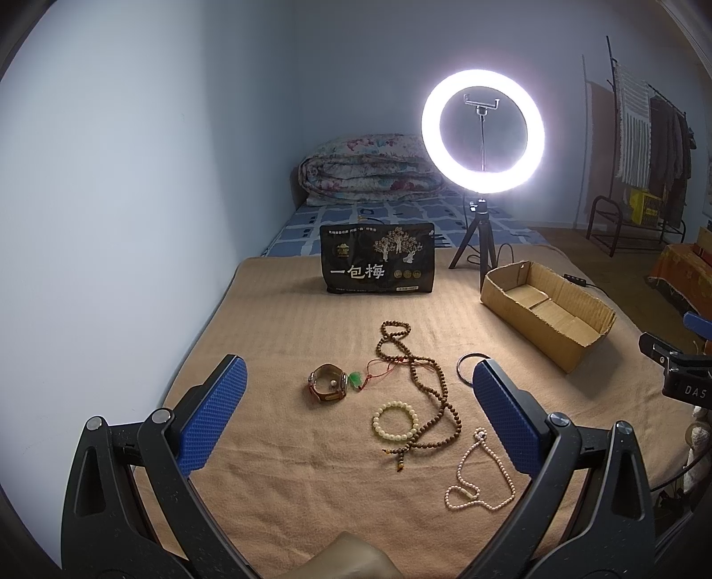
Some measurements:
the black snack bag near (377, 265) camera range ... 56.4cm
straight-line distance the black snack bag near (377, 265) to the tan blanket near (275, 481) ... 43.6cm
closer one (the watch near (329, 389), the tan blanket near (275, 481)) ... The tan blanket
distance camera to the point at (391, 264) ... 56.0cm
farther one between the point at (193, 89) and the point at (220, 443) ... The point at (193, 89)
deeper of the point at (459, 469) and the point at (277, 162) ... The point at (277, 162)
